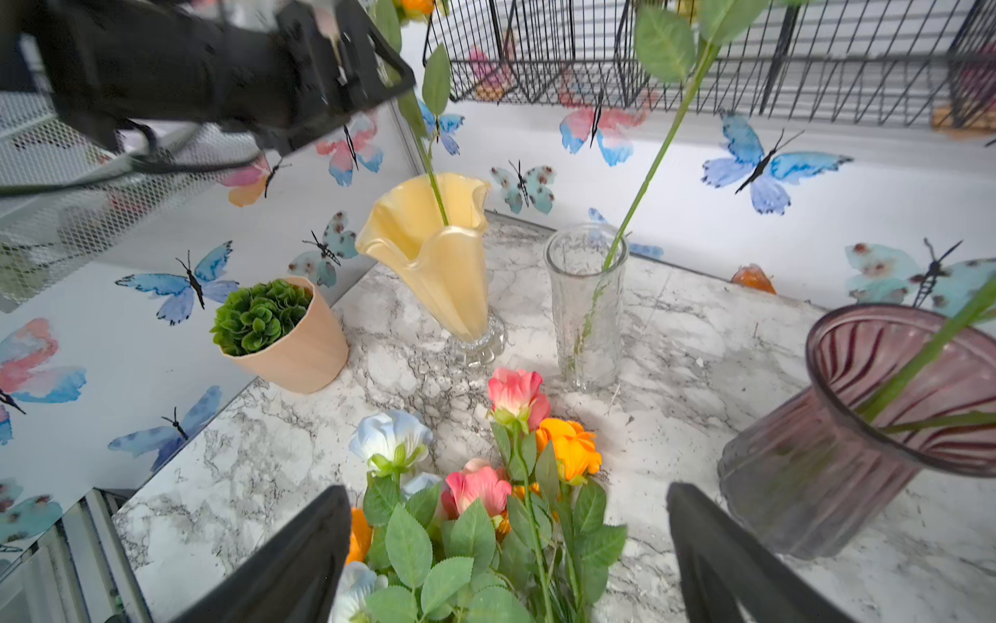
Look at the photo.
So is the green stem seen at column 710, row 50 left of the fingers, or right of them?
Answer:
Right
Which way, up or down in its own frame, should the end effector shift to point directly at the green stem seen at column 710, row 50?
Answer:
Up
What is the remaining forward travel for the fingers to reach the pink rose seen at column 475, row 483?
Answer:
6.2 inches
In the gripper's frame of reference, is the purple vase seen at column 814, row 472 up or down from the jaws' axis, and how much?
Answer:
Down: 4.6 inches
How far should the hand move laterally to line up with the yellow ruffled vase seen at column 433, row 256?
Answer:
Left: 2.6 inches
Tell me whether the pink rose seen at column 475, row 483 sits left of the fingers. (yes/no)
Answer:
Yes
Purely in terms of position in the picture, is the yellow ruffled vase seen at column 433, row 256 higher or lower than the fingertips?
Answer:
Higher
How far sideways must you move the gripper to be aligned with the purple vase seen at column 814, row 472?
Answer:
Right: 8.6 inches
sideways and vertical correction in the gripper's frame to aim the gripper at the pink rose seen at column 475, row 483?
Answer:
Left: 1.0 inches, down: 7.5 inches
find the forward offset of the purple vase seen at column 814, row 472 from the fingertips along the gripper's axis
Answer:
4.3 inches
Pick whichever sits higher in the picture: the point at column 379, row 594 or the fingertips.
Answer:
The fingertips
